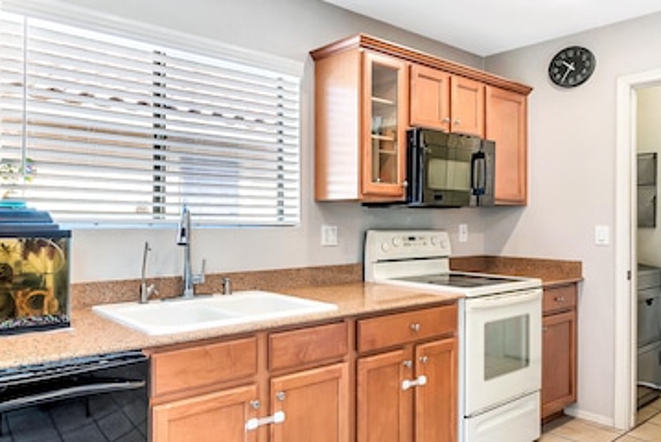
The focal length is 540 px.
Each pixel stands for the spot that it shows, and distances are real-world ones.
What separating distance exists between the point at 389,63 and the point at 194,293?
1582 mm

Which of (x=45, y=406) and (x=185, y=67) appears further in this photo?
(x=185, y=67)

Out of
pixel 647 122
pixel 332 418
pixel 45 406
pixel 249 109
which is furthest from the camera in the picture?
pixel 647 122

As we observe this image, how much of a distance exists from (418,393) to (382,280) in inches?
30.7

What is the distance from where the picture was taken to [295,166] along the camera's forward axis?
2877 mm

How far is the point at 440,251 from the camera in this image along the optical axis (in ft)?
11.9

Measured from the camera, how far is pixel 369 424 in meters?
2.32

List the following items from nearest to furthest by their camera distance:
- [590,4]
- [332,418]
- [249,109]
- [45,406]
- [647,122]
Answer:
[45,406] → [332,418] → [249,109] → [590,4] → [647,122]

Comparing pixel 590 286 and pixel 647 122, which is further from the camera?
pixel 647 122

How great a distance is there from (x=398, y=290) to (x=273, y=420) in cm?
116

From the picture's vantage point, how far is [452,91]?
334 cm

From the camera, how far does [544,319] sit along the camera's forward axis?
136 inches

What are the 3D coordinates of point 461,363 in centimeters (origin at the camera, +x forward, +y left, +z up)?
(276, -60, -69)

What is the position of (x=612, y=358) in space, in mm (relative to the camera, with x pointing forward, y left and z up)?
(3659, -1665, -834)

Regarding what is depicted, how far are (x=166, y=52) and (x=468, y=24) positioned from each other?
2.06 m

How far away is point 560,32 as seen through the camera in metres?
3.78

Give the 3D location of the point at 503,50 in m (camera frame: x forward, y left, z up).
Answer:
(4.13, -1.20, 1.22)

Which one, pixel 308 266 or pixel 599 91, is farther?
pixel 599 91

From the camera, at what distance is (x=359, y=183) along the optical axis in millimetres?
2787

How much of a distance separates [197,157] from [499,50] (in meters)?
2.64

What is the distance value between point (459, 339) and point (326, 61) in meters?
1.57

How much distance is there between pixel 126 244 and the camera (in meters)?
2.15

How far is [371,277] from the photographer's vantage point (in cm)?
320
